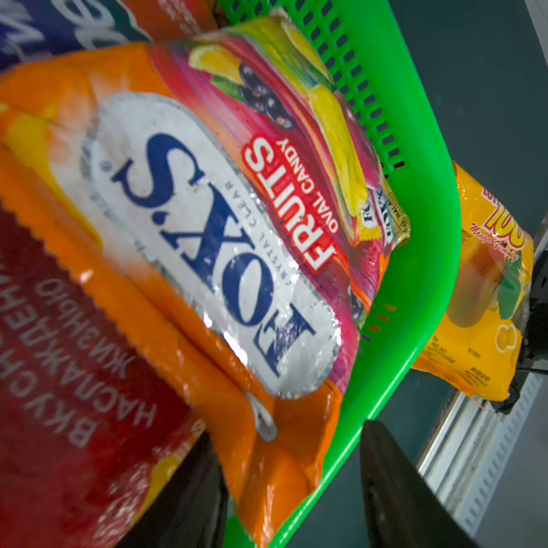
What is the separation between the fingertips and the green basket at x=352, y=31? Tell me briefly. 0.160 m away.
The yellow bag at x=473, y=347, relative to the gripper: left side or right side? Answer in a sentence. I'd say right.
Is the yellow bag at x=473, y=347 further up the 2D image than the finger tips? Yes.
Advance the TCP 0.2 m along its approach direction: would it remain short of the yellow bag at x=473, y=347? no
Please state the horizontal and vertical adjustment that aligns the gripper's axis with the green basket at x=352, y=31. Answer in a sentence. The gripper should go 0.025 m right and 0.114 m up.
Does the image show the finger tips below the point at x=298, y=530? No.
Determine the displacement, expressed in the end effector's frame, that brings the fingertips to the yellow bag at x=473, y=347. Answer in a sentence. The fingertips will meet the yellow bag at x=473, y=347 after a gripper-frame move of 0.123 m right, 0.056 m down and 0.105 m forward.
